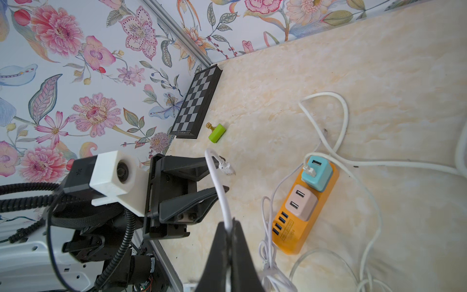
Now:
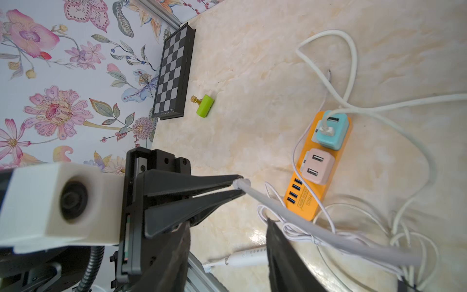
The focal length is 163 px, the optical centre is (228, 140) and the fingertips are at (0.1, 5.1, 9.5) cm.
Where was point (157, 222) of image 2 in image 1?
[168, 210]
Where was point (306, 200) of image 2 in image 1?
[288, 233]
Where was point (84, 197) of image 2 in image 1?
[127, 172]
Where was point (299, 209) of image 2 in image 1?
[281, 241]
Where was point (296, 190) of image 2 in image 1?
[281, 222]
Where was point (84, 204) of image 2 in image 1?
[126, 176]
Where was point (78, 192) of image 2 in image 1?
[124, 169]
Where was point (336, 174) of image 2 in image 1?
[320, 215]
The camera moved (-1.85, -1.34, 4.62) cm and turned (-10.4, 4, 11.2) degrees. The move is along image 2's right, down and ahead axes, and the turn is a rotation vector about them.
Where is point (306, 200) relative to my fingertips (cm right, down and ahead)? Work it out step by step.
Same point in image 1: (288, 233)
Lens distortion: small
With the camera's turn undone = (288, 233) rotated by (10.4, -4, -11.2) degrees = (284, 185)
Parallax in x = 284 - 306 = -22 px
Pixels from centre = 284 - 228 = 56 px
Depth = (focal length × move right - pixels from centre × move ahead) / parallax = (163 × (-1.85) - 56 × 4.62) / (-22) = (-301.55 - 258.72) / (-22) = -560.27 / (-22) = 25.5 cm
Right of the camera ≈ 12.2 cm
Down from the camera ≈ 8.8 cm
Offset = (right, down, depth) - fingertips = (12.2, 8.8, 25.5) - (0.1, 5.1, 9.5) = (12.1, 3.7, 16.0) cm
Would the fingertips close on that exact spot? no
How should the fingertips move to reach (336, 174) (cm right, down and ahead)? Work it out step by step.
Same point in image 1: (320, 215)
Lens distortion: small
With the camera's turn undone = (320, 215) rotated by (10.4, -4, -11.2) degrees = (310, 164)
Parallax in x = 310 - 336 = -26 px
Pixels from centre = 310 - 228 = 82 px
Depth = (focal length × move right - pixels from centre × move ahead) / parallax = (163 × (-1.85) - 82 × 4.62) / (-26) = (-301.55 - 378.84) / (-26) = -680.39 / (-26) = 26.2 cm
Right of the camera ≈ 17.4 cm
Down from the camera ≈ 5.2 cm
Offset = (right, down, depth) - fingertips = (17.4, 5.2, 26.2) - (0.1, 5.1, 9.5) = (17.3, 0.1, 16.7) cm
Would the fingertips close on that exact spot? no
